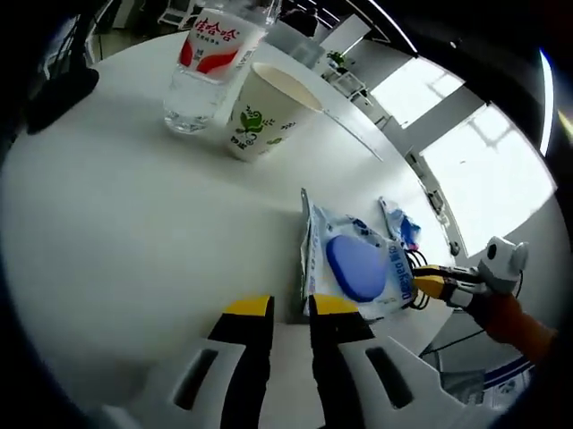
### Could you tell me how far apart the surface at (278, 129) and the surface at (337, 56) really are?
~3.911 metres

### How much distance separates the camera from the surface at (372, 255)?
~0.222 metres

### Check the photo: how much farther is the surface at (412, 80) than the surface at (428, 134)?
~0.410 metres

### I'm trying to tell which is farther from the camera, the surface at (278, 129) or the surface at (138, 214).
the surface at (278, 129)

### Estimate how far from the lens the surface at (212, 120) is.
~0.175 metres

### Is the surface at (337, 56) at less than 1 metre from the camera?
no

